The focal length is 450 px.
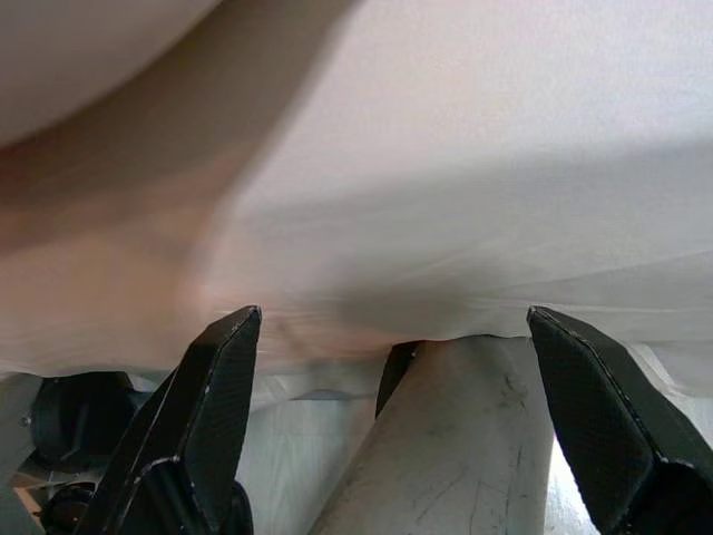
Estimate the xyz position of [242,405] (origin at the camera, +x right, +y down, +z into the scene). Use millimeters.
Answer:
(-23, 30, 93)

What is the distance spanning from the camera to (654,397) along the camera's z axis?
7.4 cm

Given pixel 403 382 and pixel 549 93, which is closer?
pixel 549 93

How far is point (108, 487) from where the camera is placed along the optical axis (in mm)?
63

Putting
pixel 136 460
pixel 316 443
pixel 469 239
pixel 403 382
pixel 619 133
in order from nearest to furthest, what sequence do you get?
pixel 136 460 → pixel 619 133 → pixel 469 239 → pixel 403 382 → pixel 316 443

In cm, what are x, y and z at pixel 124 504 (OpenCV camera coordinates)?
(-3.1, 3.3, 6.1)

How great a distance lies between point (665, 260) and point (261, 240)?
11.7 cm

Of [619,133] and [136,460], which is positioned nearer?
[136,460]

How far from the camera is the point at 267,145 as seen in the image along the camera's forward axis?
120 millimetres

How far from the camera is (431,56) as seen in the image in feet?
0.328

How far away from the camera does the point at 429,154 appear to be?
0.109 m

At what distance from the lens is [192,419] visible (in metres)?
0.071

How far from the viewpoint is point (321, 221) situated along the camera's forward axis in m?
0.131

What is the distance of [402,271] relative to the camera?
0.464 feet

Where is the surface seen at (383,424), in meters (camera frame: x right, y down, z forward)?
(0.011, 0.065, 0.180)

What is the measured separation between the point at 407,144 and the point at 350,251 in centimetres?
4.1

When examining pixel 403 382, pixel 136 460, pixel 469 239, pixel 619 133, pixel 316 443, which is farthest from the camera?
pixel 316 443

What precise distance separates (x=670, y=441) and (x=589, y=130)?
0.202ft

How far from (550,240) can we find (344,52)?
0.236 ft

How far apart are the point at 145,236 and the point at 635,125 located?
5.41 inches

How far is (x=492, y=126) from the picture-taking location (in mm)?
102

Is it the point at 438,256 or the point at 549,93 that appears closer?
the point at 549,93

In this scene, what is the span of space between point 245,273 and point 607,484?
12.0cm
